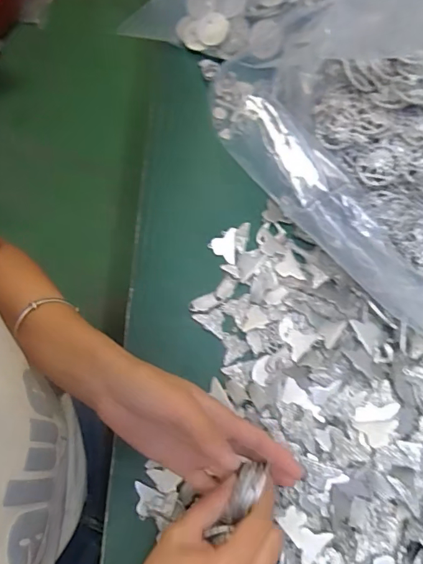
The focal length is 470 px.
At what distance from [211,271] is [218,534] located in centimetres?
33.9

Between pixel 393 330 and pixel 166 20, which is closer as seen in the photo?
pixel 393 330

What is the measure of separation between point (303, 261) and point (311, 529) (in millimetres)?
247

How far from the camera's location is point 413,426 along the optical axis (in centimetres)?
41.3

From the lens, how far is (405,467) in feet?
1.298

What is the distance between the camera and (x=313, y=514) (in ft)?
1.307

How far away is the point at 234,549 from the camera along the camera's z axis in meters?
0.292

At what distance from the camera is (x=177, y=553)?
29.3 centimetres

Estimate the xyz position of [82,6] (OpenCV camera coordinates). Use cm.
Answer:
(-39.4, -83.1, 141.7)

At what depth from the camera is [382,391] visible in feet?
1.395

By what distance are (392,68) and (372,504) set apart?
0.368 metres

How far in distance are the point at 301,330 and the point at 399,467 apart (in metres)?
0.141

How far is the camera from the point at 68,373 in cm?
34.2

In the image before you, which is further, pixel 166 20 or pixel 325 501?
pixel 166 20

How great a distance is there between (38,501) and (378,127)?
38.5cm

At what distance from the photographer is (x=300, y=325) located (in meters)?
0.455

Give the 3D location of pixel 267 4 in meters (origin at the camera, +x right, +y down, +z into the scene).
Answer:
(0.059, -0.301, 0.523)

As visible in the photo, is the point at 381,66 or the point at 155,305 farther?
the point at 155,305

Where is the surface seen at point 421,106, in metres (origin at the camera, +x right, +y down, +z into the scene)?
(0.170, -0.142, 0.398)

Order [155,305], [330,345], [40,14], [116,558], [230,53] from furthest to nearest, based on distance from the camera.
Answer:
[40,14]
[155,305]
[230,53]
[330,345]
[116,558]

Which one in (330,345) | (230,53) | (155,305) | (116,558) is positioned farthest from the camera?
(155,305)

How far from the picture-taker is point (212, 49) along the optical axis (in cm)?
54.4

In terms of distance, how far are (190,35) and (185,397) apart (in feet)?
1.431
